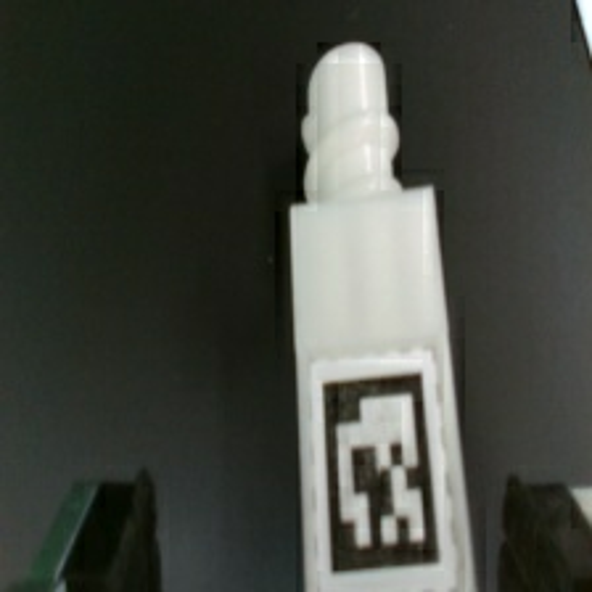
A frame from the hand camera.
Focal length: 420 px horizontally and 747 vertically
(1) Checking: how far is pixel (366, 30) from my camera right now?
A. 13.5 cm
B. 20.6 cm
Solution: A. 13.5 cm
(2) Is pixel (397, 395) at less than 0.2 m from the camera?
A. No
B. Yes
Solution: B. Yes
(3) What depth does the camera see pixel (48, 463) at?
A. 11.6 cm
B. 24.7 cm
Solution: A. 11.6 cm
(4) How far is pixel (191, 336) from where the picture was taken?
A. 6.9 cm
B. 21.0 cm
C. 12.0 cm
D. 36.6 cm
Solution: C. 12.0 cm
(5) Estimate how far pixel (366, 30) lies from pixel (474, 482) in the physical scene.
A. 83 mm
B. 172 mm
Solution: A. 83 mm
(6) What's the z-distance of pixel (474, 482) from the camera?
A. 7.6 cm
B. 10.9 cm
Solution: B. 10.9 cm
